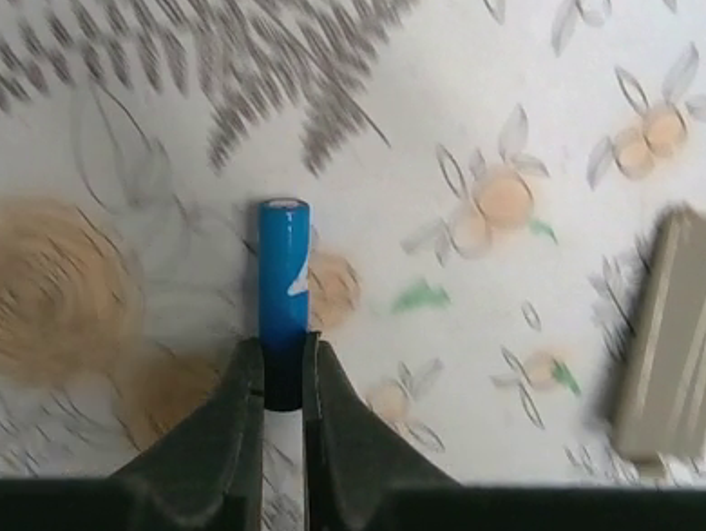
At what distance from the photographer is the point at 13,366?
5.58 inches

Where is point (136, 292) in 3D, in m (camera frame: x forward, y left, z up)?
(0.142, 0.044, -0.006)

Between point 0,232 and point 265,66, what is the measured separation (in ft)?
0.199

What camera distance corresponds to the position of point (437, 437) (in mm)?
166

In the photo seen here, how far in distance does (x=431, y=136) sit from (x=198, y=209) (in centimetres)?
4.9

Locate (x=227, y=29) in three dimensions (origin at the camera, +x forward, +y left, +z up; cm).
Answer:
(13.1, 2.3, 4.4)

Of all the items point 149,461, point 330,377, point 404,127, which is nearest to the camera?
point 149,461

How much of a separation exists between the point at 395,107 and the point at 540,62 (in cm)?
3.0

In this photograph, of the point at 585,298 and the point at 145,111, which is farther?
the point at 585,298

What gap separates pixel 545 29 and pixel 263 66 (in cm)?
5.6

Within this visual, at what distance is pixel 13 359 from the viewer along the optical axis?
0.141 metres

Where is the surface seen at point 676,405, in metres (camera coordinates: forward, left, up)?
(0.168, -0.073, -0.032)

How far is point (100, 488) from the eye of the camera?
0.109ft

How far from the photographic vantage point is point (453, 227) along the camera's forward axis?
5.96 inches

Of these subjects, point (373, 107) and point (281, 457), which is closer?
point (373, 107)

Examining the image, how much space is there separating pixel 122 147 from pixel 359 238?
0.051m

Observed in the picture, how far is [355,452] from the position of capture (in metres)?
0.089

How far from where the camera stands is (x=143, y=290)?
142 mm

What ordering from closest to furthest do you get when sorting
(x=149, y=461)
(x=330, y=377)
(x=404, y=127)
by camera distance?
(x=149, y=461)
(x=330, y=377)
(x=404, y=127)

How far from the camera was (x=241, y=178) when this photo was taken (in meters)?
0.139

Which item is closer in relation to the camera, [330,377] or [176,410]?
[330,377]

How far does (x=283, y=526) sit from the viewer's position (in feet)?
0.546

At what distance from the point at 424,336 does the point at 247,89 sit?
0.065 metres
